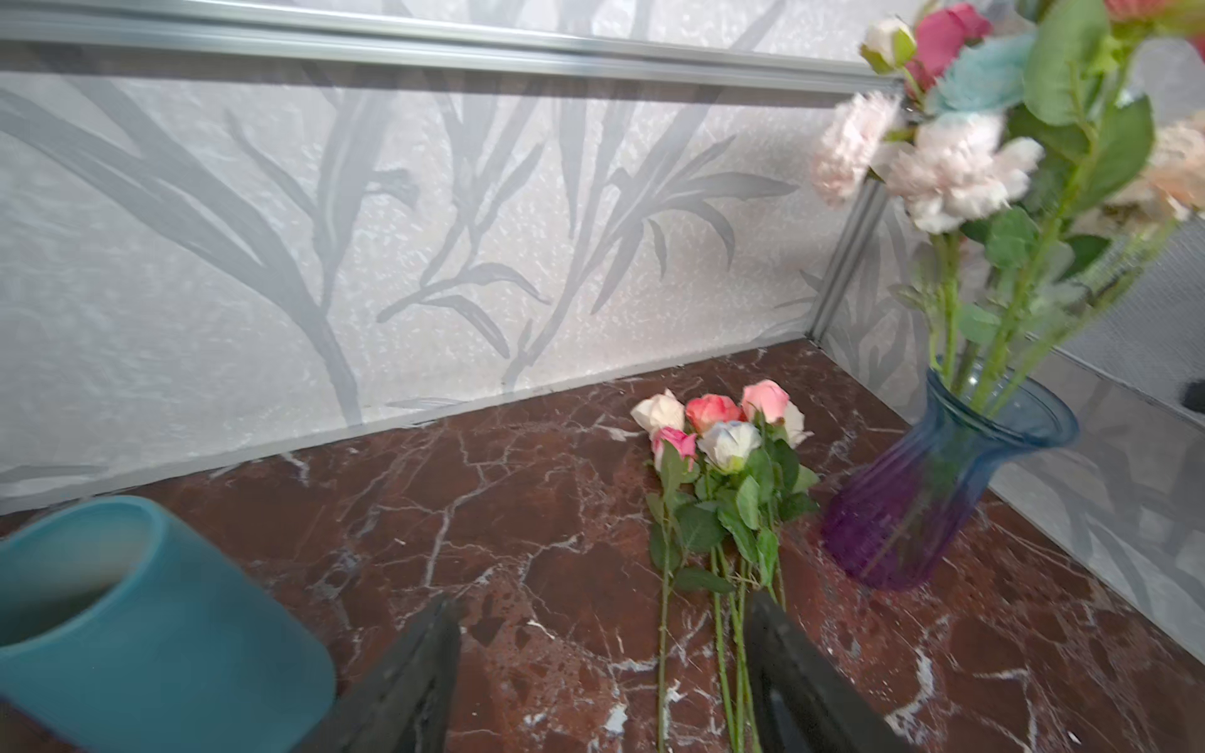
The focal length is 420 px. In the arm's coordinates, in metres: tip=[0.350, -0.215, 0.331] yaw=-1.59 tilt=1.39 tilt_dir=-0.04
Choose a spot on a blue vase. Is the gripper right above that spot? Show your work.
Blue vase: pixel (152, 657)
Spot straight below the gripper: below the image
Offset right in the image ≈ -0.194 m
Offset up in the image ≈ 0.041 m
Image right, in the arm's axes = (cos(yaw), sin(yaw)) = (cos(-1.59), sin(-1.59)) = (-0.019, -1.000)
Image up, in the arm's axes = (-sin(yaw), cos(yaw)) = (1.000, -0.019)
Move = offset right * image right + offset up * image up = -0.194 * (-0.019, -1.000) + 0.041 * (1.000, -0.019) = (0.045, 0.193) m
Goal = tip + move = (0.350, -0.215) + (0.045, 0.193) = (0.395, -0.022) m
Length of the move = sqrt(0.045^2 + 0.193^2) = 0.198 m
Lined up (within 0.02 m)? 0.198 >= 0.02, so no
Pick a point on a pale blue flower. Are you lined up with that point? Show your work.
Pale blue flower: pixel (981, 85)
Spot straight below the gripper: below the image
Offset right in the image ≈ 0.226 m
Offset up in the image ≈ 0.258 m
Image right, in the arm's axes = (cos(yaw), sin(yaw)) = (cos(-1.59), sin(-1.59)) = (-0.019, -1.000)
Image up, in the arm's axes = (-sin(yaw), cos(yaw)) = (1.000, -0.019)
Move = offset right * image right + offset up * image up = 0.226 * (-0.019, -1.000) + 0.258 * (1.000, -0.019) = (0.254, -0.231) m
Goal = tip + move = (0.350, -0.215) + (0.254, -0.231) = (0.604, -0.446) m
Length of the move = sqrt(0.254^2 + (-0.231)^2) = 0.343 m
Lined up (within 0.02 m)? 0.343 >= 0.02, so no
